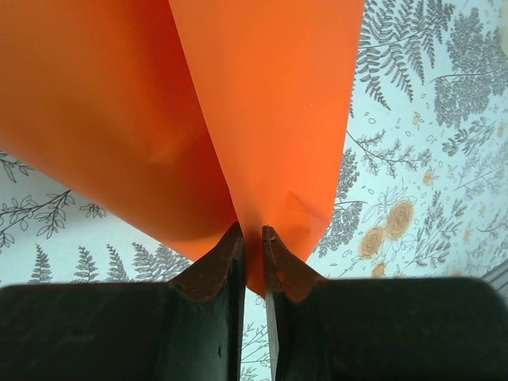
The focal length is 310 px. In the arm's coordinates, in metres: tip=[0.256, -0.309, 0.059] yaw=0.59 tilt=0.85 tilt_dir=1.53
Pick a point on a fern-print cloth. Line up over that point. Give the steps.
Fern-print cloth: at (422, 198)
Spot straight below the gripper: (253, 230)
Error right in the image ≈ 0.230 m
Error up in the image ≈ -0.025 m (measured parallel to the ground, though from here the point appears above the landing spot)
Image right, in the arm's axes = (cos(yaw), sin(yaw)) = (cos(0.59), sin(0.59)) = (0.831, 0.556)
Image up, in the arm's axes = (-sin(yaw), cos(yaw)) = (-0.556, 0.831)
Move = error right × image right + error up × image up = 0.230 × (0.831, 0.556) + (-0.025) × (-0.556, 0.831) = (0.205, 0.107) m
New position = tip + move = (0.256, -0.309) + (0.205, 0.107) = (0.461, -0.202) m
Distance to move = √(0.205² + 0.107²) = 0.231 m
Lined up before the move (within 0.02 m)? 0.231 ≥ 0.02, so no
